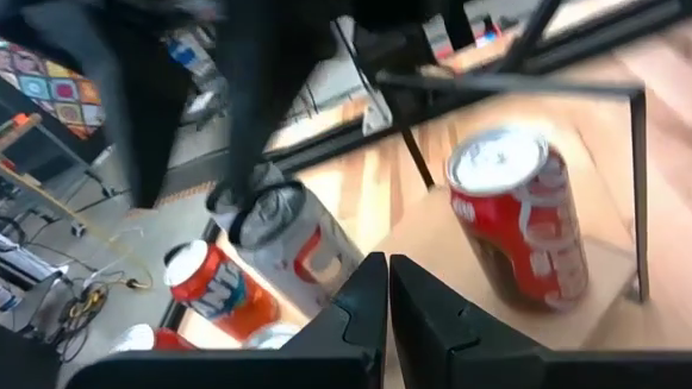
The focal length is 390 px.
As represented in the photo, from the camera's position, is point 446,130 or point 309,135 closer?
point 446,130

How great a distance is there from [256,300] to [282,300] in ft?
0.168

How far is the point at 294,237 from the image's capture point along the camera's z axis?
0.690 feet

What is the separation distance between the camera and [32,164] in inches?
148.17

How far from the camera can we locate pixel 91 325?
241.7 centimetres

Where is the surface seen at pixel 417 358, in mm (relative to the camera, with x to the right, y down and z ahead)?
(14, 32, 74)

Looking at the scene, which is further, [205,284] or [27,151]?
[27,151]

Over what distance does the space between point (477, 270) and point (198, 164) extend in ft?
11.303

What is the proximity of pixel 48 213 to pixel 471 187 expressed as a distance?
4.917 metres

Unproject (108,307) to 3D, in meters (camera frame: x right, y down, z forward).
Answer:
(-1.518, 0.726, 2.461)

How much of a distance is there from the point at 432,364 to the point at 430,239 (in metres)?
0.298

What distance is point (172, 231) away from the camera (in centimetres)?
274.9

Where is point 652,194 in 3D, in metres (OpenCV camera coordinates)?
(0.265, 0.000, 0.326)

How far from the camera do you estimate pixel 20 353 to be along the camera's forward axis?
6.855 ft

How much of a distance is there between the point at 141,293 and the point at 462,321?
106.61 inches

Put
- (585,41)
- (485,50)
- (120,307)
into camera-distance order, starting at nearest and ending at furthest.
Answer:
(585,41)
(485,50)
(120,307)

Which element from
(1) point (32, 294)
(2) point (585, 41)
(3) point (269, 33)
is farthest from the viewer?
(1) point (32, 294)

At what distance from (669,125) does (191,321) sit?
597mm

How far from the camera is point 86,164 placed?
411.8 centimetres

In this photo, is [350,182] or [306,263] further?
[350,182]

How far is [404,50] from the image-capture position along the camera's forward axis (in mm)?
501

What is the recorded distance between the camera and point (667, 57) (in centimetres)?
42.8

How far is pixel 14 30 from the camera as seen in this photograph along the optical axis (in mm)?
160
